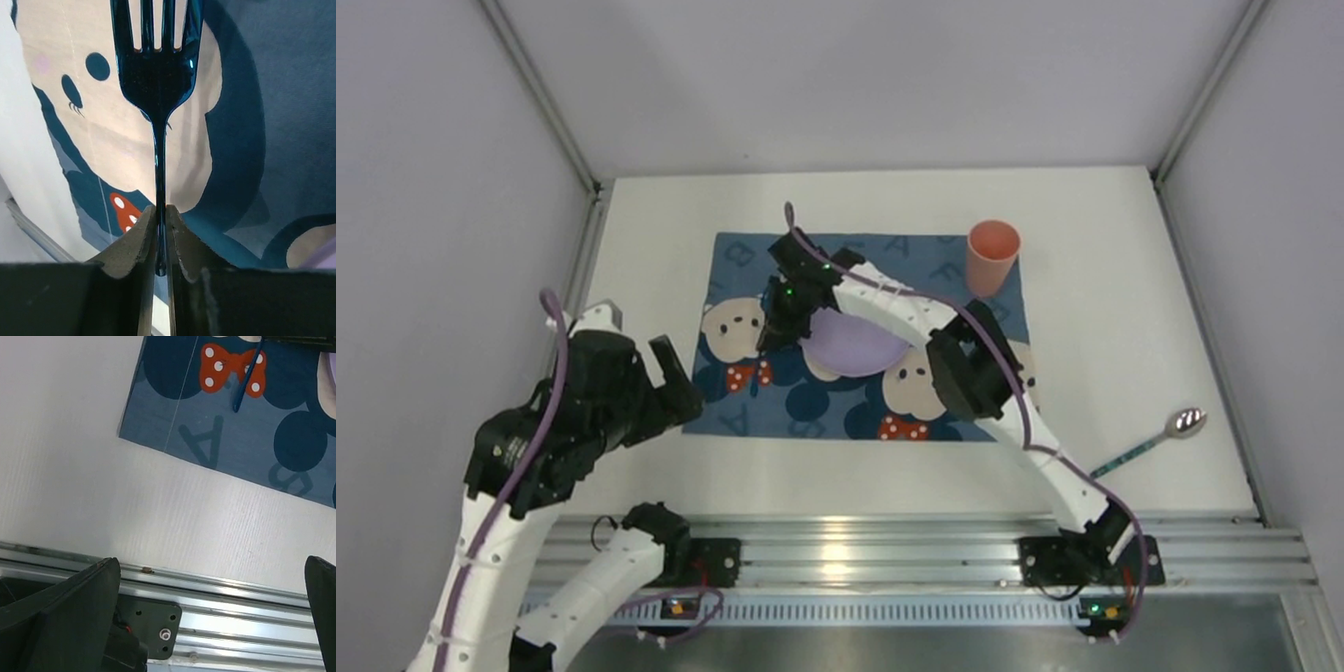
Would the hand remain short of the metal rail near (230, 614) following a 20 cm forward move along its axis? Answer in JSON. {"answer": false}
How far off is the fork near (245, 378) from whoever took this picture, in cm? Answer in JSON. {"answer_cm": 36.5}
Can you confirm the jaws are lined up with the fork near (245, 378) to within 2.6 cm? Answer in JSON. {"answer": false}
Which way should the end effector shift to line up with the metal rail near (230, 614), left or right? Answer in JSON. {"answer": "right"}
